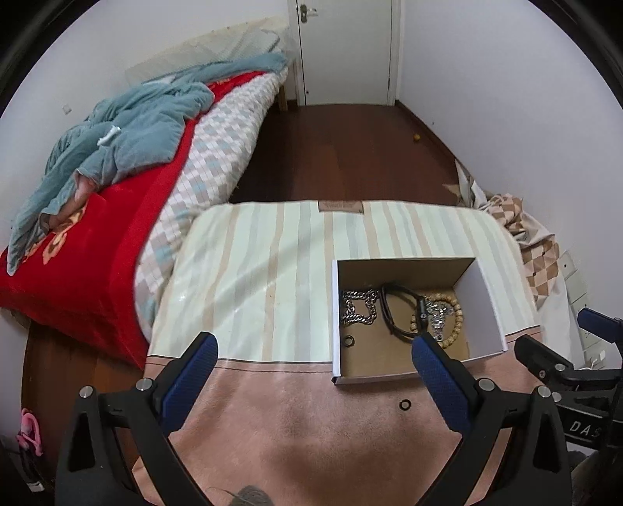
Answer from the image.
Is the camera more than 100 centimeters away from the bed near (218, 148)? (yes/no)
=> No
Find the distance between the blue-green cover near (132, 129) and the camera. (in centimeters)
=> About 45.4 centimeters from the camera.
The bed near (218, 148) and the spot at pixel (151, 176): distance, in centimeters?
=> They're about 19.2 centimeters apart.
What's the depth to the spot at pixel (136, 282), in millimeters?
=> I'd estimate 290 millimeters.
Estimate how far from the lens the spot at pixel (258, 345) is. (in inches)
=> Close to 10.6 inches.
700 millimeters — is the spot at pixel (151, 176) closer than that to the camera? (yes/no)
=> Yes
